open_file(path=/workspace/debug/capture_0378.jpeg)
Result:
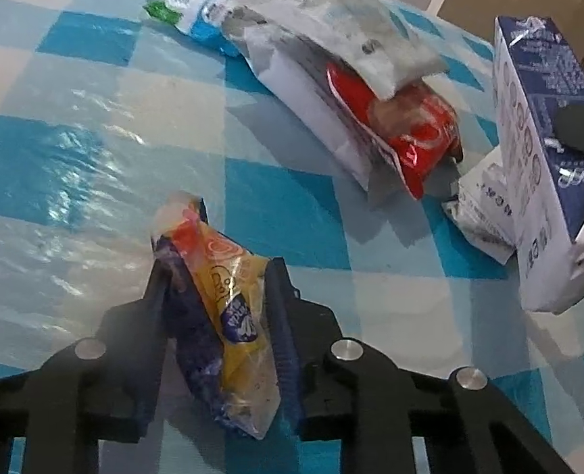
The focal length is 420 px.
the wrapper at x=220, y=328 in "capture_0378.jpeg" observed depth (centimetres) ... 11
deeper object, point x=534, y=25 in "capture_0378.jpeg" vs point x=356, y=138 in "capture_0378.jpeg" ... point x=356, y=138 in "capture_0378.jpeg"
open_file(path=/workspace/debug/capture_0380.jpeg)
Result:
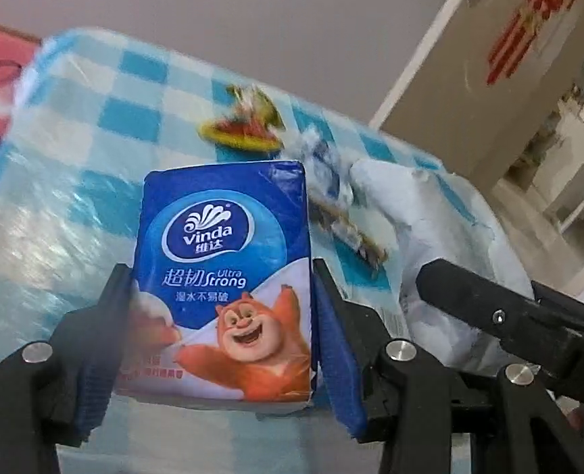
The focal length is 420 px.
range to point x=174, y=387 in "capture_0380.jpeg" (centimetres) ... 10
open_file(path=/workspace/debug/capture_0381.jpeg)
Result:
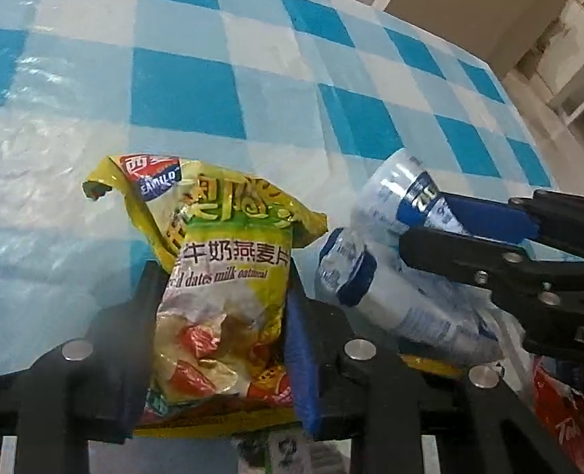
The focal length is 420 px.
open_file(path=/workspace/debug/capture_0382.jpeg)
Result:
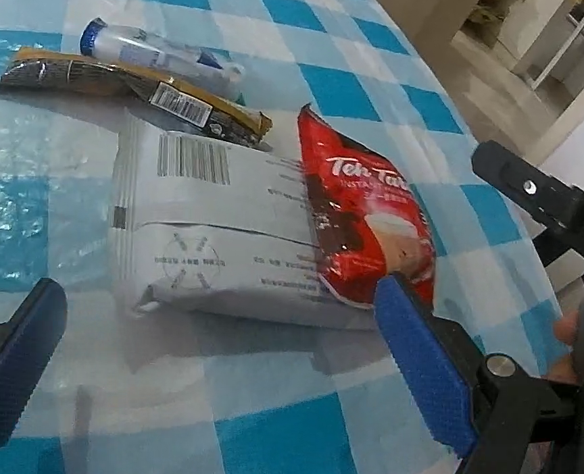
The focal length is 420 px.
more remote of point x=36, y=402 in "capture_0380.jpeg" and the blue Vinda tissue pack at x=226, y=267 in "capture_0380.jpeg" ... blue Vinda tissue pack at x=226, y=267 in "capture_0380.jpeg"
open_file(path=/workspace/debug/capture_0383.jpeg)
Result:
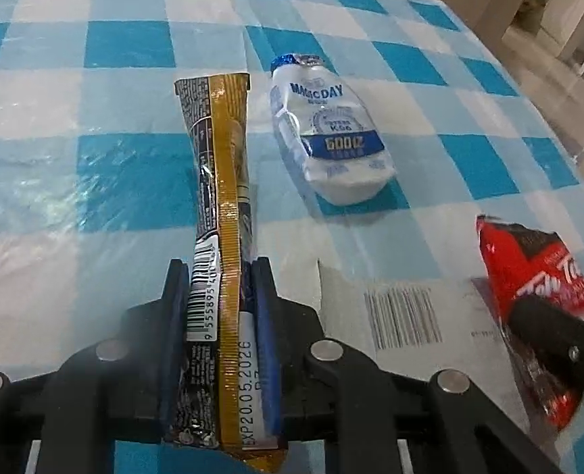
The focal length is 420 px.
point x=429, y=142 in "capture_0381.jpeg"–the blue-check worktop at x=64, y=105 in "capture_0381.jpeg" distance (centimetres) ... 23
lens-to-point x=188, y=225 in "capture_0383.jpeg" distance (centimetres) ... 17
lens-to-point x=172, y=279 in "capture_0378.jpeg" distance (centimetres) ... 11
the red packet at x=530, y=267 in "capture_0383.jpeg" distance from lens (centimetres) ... 17
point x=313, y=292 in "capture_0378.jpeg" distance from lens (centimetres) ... 17
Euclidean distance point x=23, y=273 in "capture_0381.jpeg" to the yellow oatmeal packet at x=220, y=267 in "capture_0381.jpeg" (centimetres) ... 7
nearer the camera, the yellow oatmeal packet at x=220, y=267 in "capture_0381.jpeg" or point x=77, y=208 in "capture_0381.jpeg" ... yellow oatmeal packet at x=220, y=267 in "capture_0381.jpeg"
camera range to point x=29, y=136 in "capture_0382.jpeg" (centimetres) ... 16
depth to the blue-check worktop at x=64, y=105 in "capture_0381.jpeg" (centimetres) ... 15
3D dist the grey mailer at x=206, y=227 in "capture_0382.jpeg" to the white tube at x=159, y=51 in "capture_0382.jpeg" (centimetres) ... 10
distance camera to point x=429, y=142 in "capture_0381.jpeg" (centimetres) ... 28
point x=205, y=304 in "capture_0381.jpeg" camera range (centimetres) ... 9
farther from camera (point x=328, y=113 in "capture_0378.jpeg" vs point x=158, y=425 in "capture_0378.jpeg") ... point x=328, y=113 in "capture_0378.jpeg"
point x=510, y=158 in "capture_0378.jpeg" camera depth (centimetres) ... 17
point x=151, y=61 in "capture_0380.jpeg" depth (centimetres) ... 43
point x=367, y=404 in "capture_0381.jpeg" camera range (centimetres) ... 7
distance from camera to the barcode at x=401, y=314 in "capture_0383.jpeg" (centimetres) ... 16
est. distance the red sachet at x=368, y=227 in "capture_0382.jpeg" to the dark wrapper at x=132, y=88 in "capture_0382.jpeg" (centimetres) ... 13
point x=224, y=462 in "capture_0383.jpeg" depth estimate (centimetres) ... 13
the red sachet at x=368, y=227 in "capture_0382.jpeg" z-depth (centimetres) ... 18
